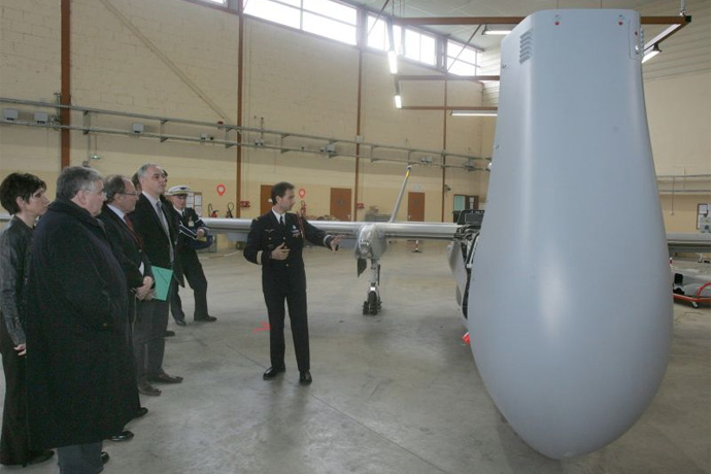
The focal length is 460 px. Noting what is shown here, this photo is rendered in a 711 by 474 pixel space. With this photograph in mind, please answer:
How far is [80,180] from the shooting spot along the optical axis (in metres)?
2.03

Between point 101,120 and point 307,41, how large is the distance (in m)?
6.87

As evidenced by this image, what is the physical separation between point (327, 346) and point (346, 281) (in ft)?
14.4

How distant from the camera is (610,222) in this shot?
1.71 meters

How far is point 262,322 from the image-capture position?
6148 millimetres

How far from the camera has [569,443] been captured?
1.78m

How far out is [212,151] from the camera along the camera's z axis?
13.4 m

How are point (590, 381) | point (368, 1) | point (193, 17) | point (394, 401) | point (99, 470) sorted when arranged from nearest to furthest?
point (590, 381) < point (99, 470) < point (394, 401) < point (193, 17) < point (368, 1)

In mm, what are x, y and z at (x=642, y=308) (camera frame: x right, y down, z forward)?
(1055, 263, 1699)

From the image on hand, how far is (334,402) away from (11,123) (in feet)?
34.5

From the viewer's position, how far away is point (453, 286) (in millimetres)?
9203

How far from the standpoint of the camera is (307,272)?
10.6 metres

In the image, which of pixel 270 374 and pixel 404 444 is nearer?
pixel 404 444

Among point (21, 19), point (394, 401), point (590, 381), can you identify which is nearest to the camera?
point (590, 381)

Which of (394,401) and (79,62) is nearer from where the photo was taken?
(394,401)

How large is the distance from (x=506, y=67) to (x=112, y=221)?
253 centimetres

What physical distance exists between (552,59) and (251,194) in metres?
13.1

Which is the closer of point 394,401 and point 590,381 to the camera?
point 590,381

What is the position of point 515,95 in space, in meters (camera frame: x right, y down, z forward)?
(0.68, -0.60, 1.96)

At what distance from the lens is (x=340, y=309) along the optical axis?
6988 mm

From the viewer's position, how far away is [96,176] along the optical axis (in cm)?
211

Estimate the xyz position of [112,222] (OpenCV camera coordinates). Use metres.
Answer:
(-1.57, -0.10, 2.99)

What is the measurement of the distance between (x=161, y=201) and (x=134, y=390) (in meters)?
2.25
